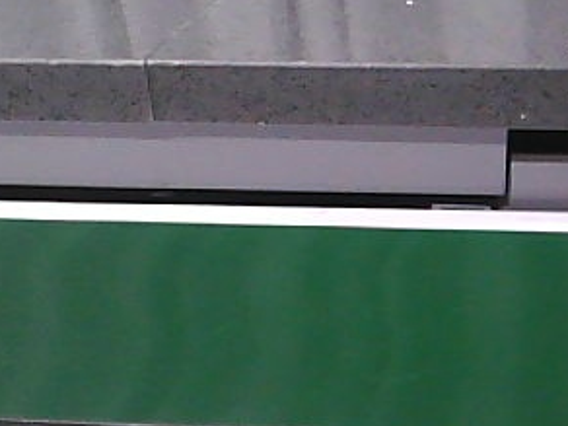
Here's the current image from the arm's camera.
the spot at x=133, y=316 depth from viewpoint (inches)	14.6
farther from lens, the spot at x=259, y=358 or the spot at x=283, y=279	spot at x=283, y=279
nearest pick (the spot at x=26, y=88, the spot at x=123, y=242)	spot at x=123, y=242
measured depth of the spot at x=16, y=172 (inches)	26.0
